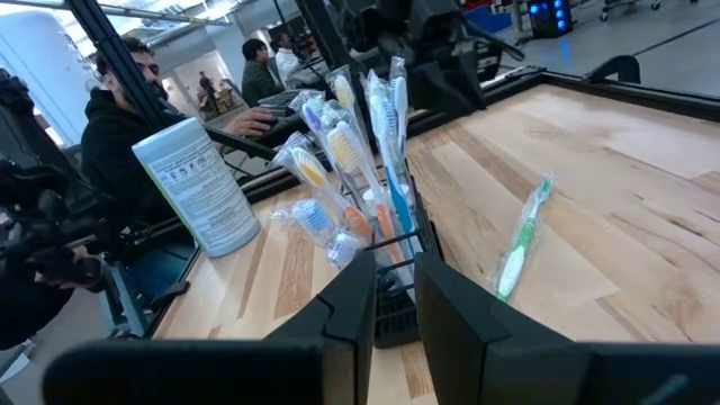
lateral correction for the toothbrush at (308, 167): Left.
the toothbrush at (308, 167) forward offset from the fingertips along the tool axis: 13.1 centimeters.
